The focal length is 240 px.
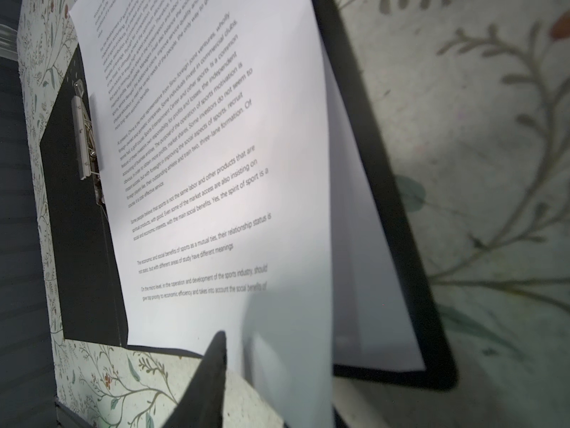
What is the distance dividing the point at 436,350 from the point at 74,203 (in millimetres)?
363

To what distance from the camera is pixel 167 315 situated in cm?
15.7

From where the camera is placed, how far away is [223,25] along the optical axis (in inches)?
4.48

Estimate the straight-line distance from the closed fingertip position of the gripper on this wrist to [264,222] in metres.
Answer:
0.05

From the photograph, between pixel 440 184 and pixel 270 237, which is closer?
pixel 440 184

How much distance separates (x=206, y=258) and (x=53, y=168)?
0.37 m

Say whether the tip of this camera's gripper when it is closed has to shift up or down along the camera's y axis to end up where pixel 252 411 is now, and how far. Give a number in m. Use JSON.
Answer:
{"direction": "down", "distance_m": 0.047}

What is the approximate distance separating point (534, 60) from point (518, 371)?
0.240 feet

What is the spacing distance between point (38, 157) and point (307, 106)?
1.806 feet

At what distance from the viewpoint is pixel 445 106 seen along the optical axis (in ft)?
0.25

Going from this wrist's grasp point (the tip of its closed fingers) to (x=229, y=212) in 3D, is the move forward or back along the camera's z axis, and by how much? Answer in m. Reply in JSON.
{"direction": "forward", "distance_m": 0.025}

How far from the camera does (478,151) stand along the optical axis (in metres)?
0.07

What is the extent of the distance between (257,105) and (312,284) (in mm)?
75

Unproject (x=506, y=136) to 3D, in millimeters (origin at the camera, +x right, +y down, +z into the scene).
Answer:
(56, -19, 69)

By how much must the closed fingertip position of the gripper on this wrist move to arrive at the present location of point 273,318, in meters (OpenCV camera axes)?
(0.008, -0.005, 0.013)

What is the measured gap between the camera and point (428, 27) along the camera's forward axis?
0.08 metres

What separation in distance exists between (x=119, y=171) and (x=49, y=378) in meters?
0.51

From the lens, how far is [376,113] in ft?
0.28

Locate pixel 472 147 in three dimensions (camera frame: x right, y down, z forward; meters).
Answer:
(0.051, -0.017, 0.073)

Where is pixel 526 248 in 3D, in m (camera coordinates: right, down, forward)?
(0.060, 0.008, 0.069)

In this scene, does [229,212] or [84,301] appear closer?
[229,212]

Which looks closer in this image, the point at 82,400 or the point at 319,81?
the point at 319,81

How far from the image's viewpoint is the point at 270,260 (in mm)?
107

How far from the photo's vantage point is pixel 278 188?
10.2cm

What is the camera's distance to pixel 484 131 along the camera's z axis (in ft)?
0.23

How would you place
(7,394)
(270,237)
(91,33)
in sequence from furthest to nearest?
(7,394) → (91,33) → (270,237)

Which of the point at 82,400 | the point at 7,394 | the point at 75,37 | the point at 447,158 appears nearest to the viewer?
the point at 447,158
